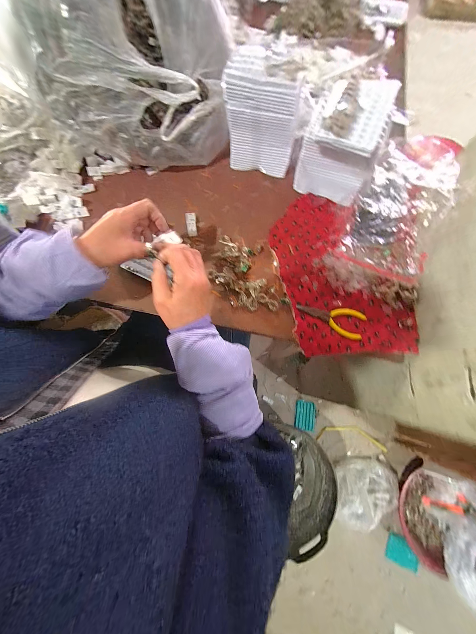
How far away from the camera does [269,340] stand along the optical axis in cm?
106.6

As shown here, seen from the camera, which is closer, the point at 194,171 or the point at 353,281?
the point at 353,281

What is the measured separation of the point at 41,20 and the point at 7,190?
0.31 meters

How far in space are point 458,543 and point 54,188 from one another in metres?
1.63

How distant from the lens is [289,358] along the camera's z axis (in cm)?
104.2

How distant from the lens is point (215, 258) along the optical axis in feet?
1.40

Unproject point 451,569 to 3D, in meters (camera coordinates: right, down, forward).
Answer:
(0.742, 0.882, 0.721)

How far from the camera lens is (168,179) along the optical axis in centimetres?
50.6

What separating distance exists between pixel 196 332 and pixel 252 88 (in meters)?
0.42

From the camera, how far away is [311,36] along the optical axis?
592 millimetres

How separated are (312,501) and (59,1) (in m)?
1.43

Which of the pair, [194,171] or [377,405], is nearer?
[377,405]

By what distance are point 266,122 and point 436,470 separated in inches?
48.55

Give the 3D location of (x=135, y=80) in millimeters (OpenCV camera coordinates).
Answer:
(-179, -410, 370)

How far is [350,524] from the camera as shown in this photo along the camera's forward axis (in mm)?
824

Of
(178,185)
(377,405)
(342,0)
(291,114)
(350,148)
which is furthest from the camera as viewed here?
(342,0)

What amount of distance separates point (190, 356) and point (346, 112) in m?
0.45

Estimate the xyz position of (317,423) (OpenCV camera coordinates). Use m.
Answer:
(0.381, 0.518, 1.012)

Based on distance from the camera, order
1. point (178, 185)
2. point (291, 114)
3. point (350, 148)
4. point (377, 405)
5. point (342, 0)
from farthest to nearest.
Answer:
1. point (342, 0)
2. point (178, 185)
3. point (377, 405)
4. point (291, 114)
5. point (350, 148)

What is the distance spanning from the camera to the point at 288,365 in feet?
3.42

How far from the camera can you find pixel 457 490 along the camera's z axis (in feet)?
2.75

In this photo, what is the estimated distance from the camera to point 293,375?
103.3 cm

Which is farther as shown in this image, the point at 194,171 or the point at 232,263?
the point at 194,171
